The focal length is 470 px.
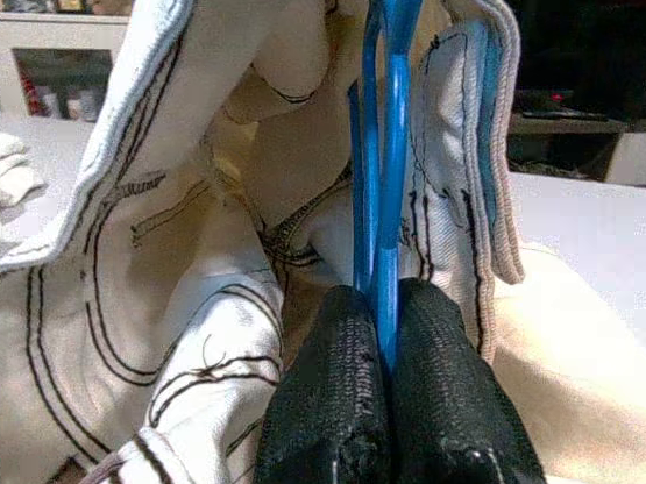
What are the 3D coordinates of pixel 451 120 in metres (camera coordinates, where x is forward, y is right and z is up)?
(0.108, 0.030, 0.028)

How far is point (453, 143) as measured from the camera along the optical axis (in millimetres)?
109

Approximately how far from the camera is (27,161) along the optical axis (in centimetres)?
66.0

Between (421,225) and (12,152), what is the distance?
0.730m

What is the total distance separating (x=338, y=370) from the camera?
6.5cm

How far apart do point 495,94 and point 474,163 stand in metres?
0.016

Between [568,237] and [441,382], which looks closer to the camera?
[441,382]

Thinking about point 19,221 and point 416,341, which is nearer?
point 416,341

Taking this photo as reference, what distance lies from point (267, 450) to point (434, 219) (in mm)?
71

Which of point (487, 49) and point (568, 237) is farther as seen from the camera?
point (568, 237)

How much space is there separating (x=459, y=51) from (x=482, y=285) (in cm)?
5.3

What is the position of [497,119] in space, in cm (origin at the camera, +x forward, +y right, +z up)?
(10.3, 3.9, 2.7)

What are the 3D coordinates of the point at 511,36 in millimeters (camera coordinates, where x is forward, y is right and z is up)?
(98, 40, 43)

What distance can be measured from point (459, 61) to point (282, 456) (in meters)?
0.090

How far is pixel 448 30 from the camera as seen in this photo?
0.108 m

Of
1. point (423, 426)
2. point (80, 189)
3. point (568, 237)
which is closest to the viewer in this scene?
point (423, 426)

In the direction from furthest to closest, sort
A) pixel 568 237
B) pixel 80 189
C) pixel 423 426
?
pixel 568 237
pixel 80 189
pixel 423 426

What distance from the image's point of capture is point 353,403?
60 millimetres

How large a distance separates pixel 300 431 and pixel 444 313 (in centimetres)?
3.1

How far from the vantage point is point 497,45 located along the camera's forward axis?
0.325ft

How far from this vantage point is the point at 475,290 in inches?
4.25

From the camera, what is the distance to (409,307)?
0.080 meters

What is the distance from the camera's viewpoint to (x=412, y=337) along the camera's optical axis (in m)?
0.072
